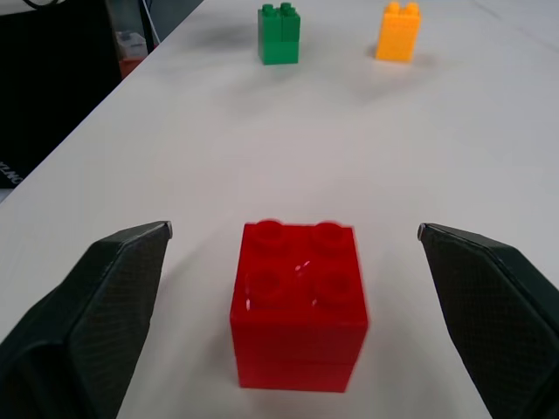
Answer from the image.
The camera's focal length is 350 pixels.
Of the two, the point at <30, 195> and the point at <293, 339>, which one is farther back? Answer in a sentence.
The point at <30, 195> is the more distant one.
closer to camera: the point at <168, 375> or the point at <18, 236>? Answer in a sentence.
It looks like the point at <168, 375> is nearer.
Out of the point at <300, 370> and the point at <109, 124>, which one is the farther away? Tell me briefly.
the point at <109, 124>
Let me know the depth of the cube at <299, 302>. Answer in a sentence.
It's roughly 8.1 centimetres from the lens.
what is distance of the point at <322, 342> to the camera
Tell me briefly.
8.2 centimetres, roughly.
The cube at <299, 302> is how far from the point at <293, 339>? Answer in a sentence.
It comes to 0.9 centimetres.
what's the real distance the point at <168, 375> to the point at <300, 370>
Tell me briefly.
Somewhere around 3.9 centimetres.
